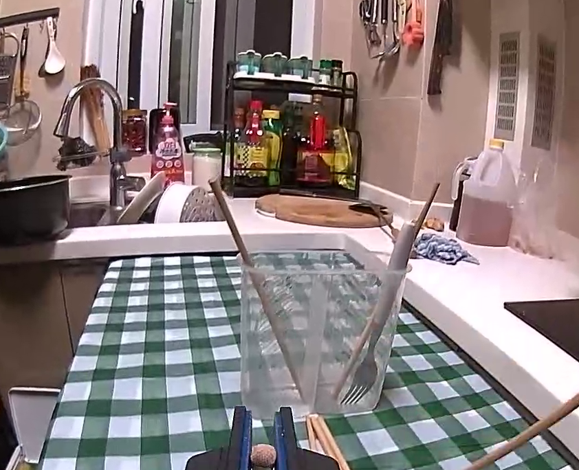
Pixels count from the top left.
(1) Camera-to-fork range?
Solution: The z-distance from the camera to the fork is 38.4 cm.
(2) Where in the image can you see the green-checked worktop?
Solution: (153, 361)
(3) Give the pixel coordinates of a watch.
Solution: I can't spot any watch.
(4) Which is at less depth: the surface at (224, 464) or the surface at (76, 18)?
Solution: Out of the surface at (224, 464) and the surface at (76, 18), closest to the camera is the surface at (224, 464).
